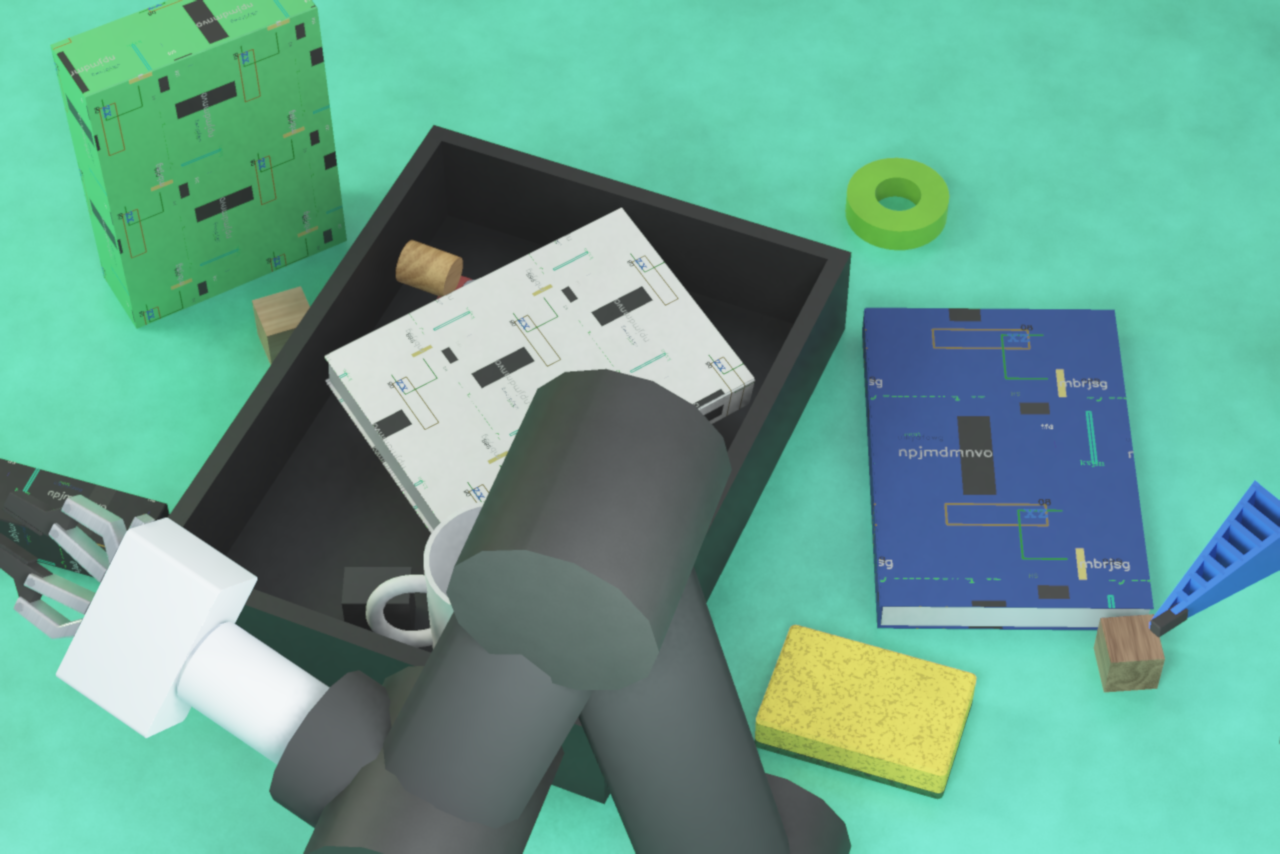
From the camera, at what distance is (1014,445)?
5.606 feet

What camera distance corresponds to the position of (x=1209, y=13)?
199.9 centimetres

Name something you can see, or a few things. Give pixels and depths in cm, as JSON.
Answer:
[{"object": "block", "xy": [1128, 654], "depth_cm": 159.7}, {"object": "box", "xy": [202, 146], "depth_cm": 172.0}]

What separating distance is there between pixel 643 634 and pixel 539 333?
1.872 ft

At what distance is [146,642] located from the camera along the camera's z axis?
4.336 feet

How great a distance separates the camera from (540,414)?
3.938 feet

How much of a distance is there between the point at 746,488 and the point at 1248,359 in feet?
1.200

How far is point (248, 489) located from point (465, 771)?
0.486m

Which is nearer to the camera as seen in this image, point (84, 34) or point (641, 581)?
point (641, 581)

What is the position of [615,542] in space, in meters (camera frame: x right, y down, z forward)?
(-0.010, 0.049, 1.146)

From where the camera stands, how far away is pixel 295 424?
1723mm

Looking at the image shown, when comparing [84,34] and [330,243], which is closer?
[84,34]

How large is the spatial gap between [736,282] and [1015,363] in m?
0.192

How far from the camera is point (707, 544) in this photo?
5.292 feet

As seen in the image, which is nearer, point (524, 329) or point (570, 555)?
point (570, 555)

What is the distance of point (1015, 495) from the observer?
168.4 cm

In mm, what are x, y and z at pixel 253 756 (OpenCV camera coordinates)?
(-228, 194, 1592)

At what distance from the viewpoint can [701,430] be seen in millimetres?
1199
